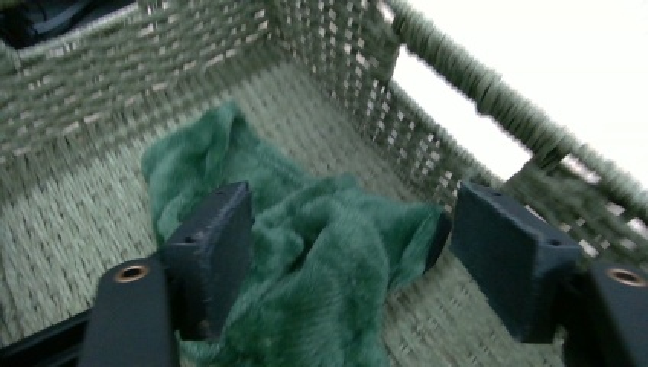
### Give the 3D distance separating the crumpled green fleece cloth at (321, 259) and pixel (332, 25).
~14.4 cm

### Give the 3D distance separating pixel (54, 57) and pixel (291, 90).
~16.1 cm

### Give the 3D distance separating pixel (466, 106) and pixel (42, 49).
~30.4 cm

